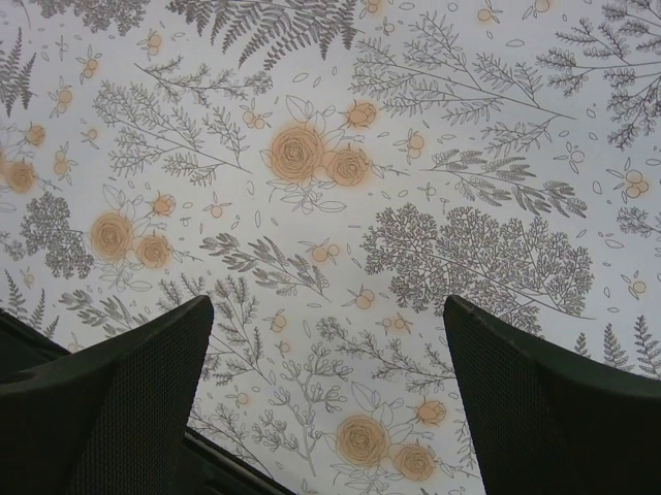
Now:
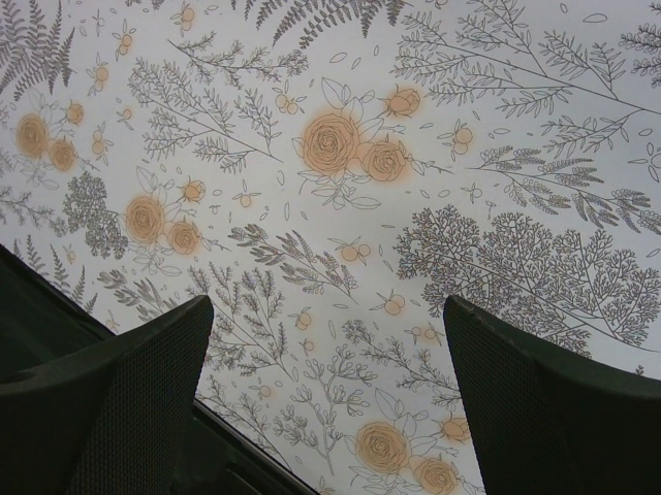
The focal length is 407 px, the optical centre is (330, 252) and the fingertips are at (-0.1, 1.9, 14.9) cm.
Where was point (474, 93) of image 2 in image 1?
[422, 105]
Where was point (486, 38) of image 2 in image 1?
[429, 59]
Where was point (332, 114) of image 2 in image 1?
[296, 128]
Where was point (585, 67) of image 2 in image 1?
[511, 82]
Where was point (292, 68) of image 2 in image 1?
[258, 87]
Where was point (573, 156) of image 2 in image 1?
[509, 155]
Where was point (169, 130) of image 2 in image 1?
[137, 148]
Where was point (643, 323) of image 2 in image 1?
[580, 295]
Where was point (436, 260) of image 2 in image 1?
[400, 254]
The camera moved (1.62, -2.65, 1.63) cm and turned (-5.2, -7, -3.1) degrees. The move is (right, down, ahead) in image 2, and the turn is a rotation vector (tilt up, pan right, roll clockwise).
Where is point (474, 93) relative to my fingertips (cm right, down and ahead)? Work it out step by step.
In image 1: (422, 105)
Lens distortion: small
Without the rotation = (422, 105) rotated by (5.2, 7, 3.1) degrees = (490, 62)
Parallax in y = 62 − 93 = -31 px
Pixels from centre = 62 − 252 = -190 px
Depth = (focal length × move down − pixels from centre × move ahead) / parallax = (407 × (-2.65) − (-190) × 1.63) / (-31) = (-1078.55 − (-309.7)) / (-31) = -768.85 / (-31) = 24.8 cm
Right of the camera = (x − centre x) × depth / focal length = (474 − 330) × 24.8 / 407 = 8.8 cm
Down from the camera = (y − centre y) × depth / focal length = (93 − 252) × 24.8 / 407 = -9.7 cm
From the fingertips = (right, down, depth) − fingertips = (8.8, -9.7, 24.8) − (-0.1, 1.9, 14.9) = (8.9, -11.6, 9.9) cm
Between the fingers? no
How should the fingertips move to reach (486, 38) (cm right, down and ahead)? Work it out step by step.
In image 1: (429, 59)
Lens distortion: small
Without the rotation = (429, 59) rotated by (5.2, 7, 3.1) degrees = (503, 10)
Parallax in y = 10 − 38 = -28 px
Pixels from centre = 10 − 252 = -242 px
Depth = (focal length × move down − pixels from centre × move ahead) / parallax = (407 × (-2.65) − (-242) × 1.63) / (-28) = (-1078.55 − (-394.46)) / (-28) = -684.09 / (-28) = 24.4 cm
Right of the camera ≈ 9.5 cm
Down from the camera ≈ -12.9 cm
From the fingertips = (right, down, depth) − fingertips = (9.5, -12.9, 24.4) − (-0.1, 1.9, 14.9) = (9.6, -14.8, 9.5) cm
Between the fingers? no
